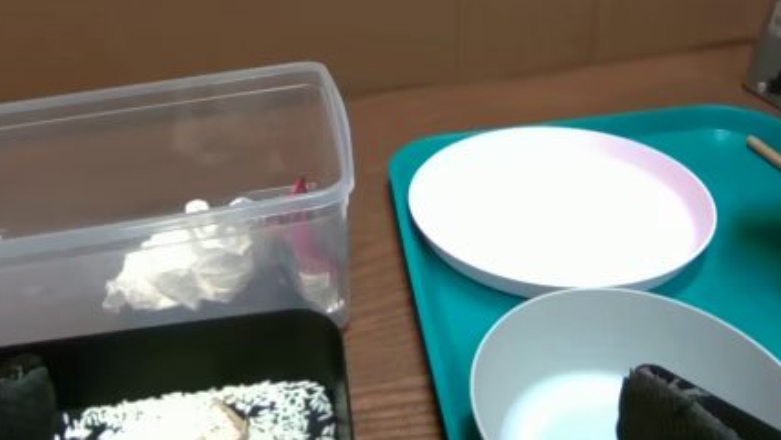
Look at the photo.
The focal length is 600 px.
Please report the distance between the lens and the bowl located at (x=566, y=344). Use centimeters. Reply in plain English.
Around 27.1 centimeters.

Which is nearer to the fingers' tips: the plate located at (x=553, y=207) or the black tray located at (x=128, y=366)? Reply in plain English.
Looks like the black tray.

how far left-right is the bowl located at (x=566, y=344) relative to the hand
Use centimeters. Reply in plain English.
Estimate: 10.5 centimeters right.

